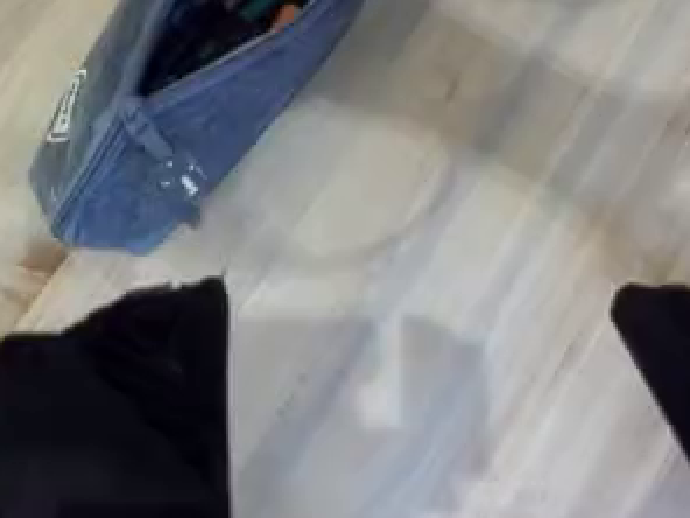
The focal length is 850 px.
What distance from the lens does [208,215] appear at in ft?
1.473

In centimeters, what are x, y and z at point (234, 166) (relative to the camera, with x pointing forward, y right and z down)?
(44.8, -5.9, -4.9)

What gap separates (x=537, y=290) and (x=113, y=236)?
0.749 feet

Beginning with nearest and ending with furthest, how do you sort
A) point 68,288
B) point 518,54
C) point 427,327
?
point 68,288 → point 427,327 → point 518,54

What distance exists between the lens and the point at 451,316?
18.31 inches

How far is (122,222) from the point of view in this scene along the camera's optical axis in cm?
40.0

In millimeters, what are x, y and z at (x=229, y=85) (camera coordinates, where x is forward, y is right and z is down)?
(375, -52, -78)

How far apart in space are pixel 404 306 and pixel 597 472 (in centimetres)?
13.1

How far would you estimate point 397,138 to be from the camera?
1.558 feet

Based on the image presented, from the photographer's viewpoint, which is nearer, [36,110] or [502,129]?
[36,110]

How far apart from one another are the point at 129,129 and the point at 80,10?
0.139 m

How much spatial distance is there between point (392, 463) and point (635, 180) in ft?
0.679

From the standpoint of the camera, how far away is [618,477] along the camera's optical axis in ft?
1.535

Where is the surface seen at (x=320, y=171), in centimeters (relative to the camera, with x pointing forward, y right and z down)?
(46.4, -1.4, -4.8)

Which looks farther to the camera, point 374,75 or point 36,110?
point 374,75

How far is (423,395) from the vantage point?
0.456 metres

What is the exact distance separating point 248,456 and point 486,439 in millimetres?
124

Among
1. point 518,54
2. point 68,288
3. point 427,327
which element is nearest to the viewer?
point 68,288

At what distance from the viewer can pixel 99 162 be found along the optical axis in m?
0.361

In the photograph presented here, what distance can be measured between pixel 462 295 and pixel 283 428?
120mm

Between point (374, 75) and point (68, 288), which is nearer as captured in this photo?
point (68, 288)

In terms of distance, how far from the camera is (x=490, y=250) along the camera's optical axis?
475 mm

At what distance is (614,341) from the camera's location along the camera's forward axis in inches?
18.87
